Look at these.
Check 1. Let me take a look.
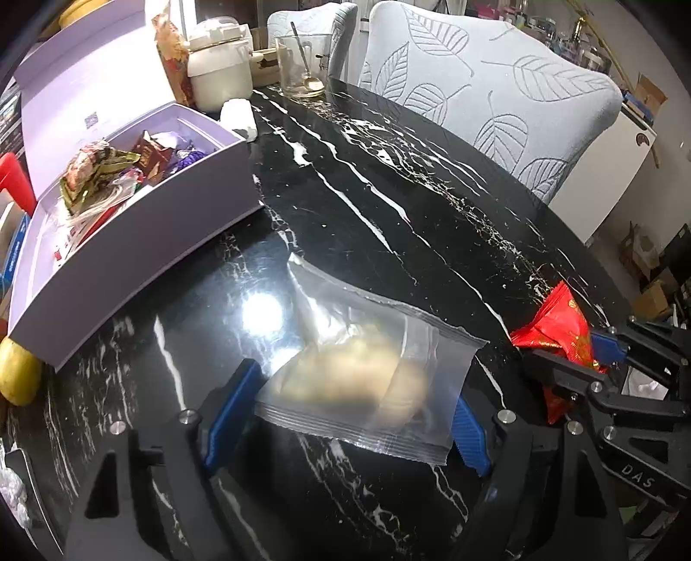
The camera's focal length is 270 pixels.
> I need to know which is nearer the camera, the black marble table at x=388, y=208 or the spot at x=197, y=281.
That's the spot at x=197, y=281.
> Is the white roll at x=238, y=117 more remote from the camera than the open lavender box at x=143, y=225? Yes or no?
yes
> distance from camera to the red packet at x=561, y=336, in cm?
Depth: 10.5 cm.
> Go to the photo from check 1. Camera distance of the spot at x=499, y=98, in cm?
Depth: 24.1 cm.
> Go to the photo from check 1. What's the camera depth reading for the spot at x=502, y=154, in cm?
The spot at x=502, y=154 sits about 27.1 cm away.
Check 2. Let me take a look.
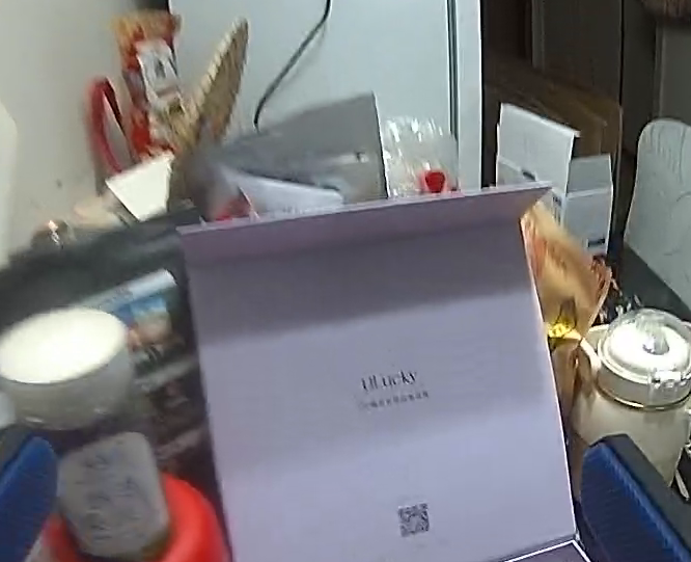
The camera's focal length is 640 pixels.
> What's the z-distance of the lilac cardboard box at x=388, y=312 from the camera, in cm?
Approximately 39.6 cm.
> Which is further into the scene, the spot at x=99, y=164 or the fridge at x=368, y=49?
The more distant is the fridge at x=368, y=49.
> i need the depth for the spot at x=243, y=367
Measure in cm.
37.4 cm from the camera.
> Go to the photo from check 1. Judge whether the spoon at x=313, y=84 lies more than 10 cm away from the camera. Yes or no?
yes
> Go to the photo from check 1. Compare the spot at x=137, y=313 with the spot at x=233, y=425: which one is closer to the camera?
The closer one is the spot at x=233, y=425.
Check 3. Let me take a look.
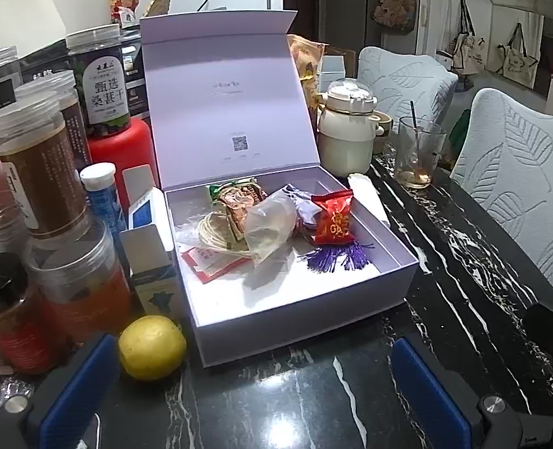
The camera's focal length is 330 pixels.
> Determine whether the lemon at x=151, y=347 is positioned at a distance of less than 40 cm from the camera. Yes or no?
yes
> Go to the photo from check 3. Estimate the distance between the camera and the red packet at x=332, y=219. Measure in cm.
It's roughly 39.0 cm from the lens.
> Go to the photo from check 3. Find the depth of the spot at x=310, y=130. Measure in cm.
The camera is 46.7 cm from the spot at x=310, y=130.
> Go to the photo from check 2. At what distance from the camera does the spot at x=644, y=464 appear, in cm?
I'd say 9.7 cm.
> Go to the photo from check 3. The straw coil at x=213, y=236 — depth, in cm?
Approximately 36.2 cm.
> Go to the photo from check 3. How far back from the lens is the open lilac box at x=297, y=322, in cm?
27.9 cm or so.
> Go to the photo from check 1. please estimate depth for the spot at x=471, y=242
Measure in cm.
It's 17.7 cm away.
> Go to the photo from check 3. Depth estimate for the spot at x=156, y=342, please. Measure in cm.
About 23.4 cm.
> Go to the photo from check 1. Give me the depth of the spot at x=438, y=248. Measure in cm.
It's 17.2 cm away.
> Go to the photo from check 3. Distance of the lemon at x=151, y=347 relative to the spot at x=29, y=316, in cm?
I'd say 11.3 cm.
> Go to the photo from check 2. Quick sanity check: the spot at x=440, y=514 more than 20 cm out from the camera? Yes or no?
yes
